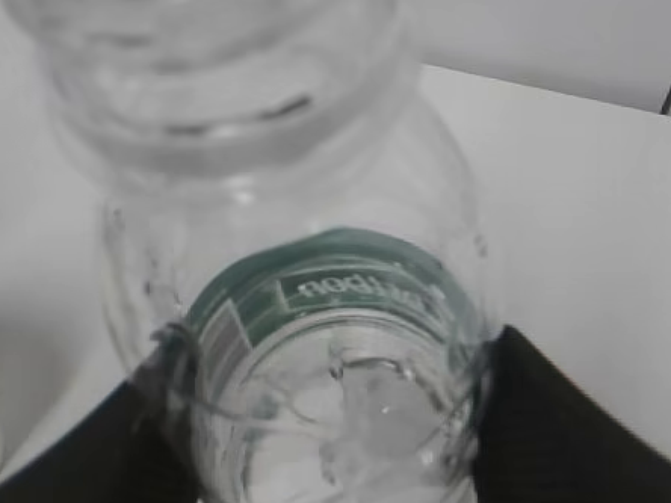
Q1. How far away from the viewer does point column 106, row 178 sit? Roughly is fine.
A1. 38 centimeters

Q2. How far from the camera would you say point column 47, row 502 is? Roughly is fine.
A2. 7 centimeters

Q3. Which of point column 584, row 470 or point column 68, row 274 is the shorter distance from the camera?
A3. point column 584, row 470

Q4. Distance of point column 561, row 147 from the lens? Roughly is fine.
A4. 38 centimeters

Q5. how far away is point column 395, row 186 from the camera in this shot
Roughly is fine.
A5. 37 centimeters

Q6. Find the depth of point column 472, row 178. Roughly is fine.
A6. 37 centimeters

